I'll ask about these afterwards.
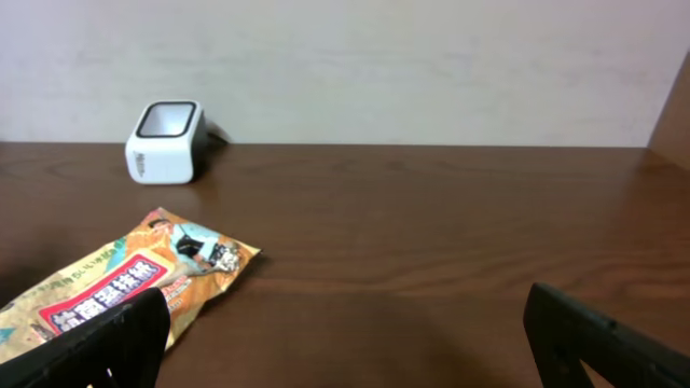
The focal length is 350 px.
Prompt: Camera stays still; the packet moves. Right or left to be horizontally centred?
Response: right

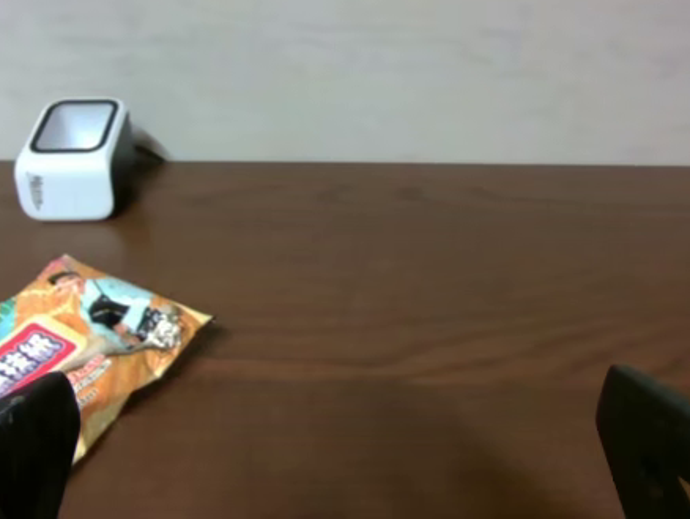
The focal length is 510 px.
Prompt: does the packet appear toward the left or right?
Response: left

